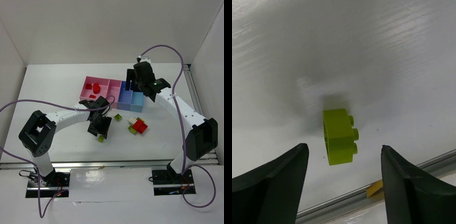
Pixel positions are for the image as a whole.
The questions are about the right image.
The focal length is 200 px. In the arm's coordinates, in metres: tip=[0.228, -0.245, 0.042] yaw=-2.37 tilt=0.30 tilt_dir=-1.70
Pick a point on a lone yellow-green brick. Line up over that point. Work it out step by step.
Lone yellow-green brick: at (339, 135)
Spot straight below the gripper: (341, 148)
Error right in the picture ≈ -0.001 m
Error up in the picture ≈ 0.011 m
Picture right, in the arm's axes = (cos(yaw), sin(yaw)) = (cos(-2.37), sin(-2.37)) = (-0.717, -0.697)
Picture up, in the arm's axes = (-sin(yaw), cos(yaw)) = (0.697, -0.717)
Move = error right × picture right + error up × picture up = -0.001 × (-0.717, -0.697) + 0.011 × (0.697, -0.717) = (0.008, -0.007) m
Goal = tip + move = (0.228, -0.245) + (0.008, -0.007) = (0.236, -0.252) m
Distance to move = √(0.008² + (-0.007)²) = 0.011 m
Lined up already (within 0.02 m)? 0.011 < 0.02, so yes
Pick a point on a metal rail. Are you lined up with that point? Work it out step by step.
Metal rail: at (453, 155)
Spot straight below the gripper: (341, 148)
Error right in the picture ≈ 0.149 m
Error up in the picture ≈ -0.082 m
Picture right, in the arm's axes = (cos(yaw), sin(yaw)) = (cos(-2.37), sin(-2.37)) = (-0.717, -0.697)
Picture up, in the arm's axes = (-sin(yaw), cos(yaw)) = (0.697, -0.717)
Move = error right × picture right + error up × picture up = 0.149 × (-0.717, -0.697) + (-0.082) × (0.697, -0.717) = (-0.164, -0.045) m
Goal = tip + move = (0.228, -0.245) + (-0.164, -0.045) = (0.064, -0.290) m
Distance to move = √((-0.164)² + (-0.045)²) = 0.170 m
Lined up (within 0.02 m)? 0.170 ≥ 0.02, so no
